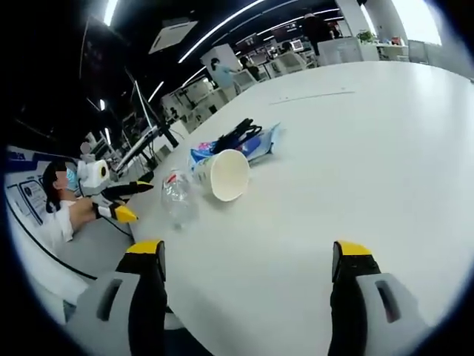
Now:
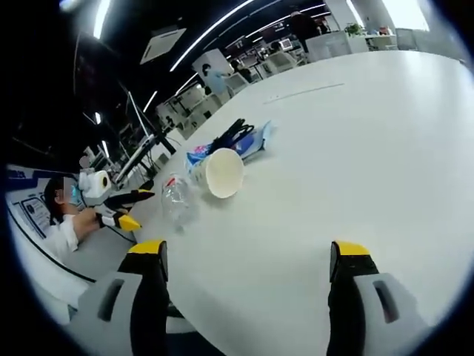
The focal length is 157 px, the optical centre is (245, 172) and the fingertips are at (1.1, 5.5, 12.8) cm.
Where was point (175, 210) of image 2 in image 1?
[175, 208]
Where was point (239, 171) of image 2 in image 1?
[245, 174]
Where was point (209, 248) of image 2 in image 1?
[209, 250]
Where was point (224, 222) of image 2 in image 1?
[226, 224]
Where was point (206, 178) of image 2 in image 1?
[210, 180]
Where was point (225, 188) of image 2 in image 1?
[229, 191]
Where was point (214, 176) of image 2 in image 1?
[218, 178]
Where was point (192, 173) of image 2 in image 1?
[195, 171]
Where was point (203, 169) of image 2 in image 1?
[208, 170]
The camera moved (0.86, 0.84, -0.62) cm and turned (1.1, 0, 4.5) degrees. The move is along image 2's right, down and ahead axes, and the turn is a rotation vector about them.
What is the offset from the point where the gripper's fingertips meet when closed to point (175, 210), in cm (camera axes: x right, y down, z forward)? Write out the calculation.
Match in image 1: (175, 208)
Lens distortion: small
Without the rotation = (175, 208) rotated by (-1.1, 0, -4.5) degrees = (178, 217)
Parallax in y = 217 − 210 = 7 px, too small to triangulate
Depth ≈ 23.3 cm
Right of the camera ≈ -11.4 cm
Down from the camera ≈ 6.1 cm
Offset = (right, down, depth) − fingertips = (-11.4, 6.1, 23.3) − (1.1, 5.5, 12.8) = (-12.5, 0.6, 10.5) cm
Is that point where the fingertips would close? no
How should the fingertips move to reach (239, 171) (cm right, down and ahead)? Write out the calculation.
Match in image 1: (245, 174)
Lens distortion: small
Without the rotation = (245, 174) rotated by (-1.1, 0, -4.5) degrees = (245, 177)
Parallax in x = 245 − 239 = 6 px, too small to triangulate
Depth ≈ 25.0 cm
Right of the camera = (x − centre x) × depth ÷ focal length = (239 − 245) × 25.0 ÷ 157 = -1.0 cm
Down from the camera = (y − centre y) × depth ÷ focal length = (171 − 172) × 25.0 ÷ 157 = -0.2 cm
Offset = (right, down, depth) − fingertips = (-1.0, -0.2, 25.0) − (1.1, 5.5, 12.8) = (-2.1, -5.7, 12.2) cm
Is that point where the fingertips would close? no
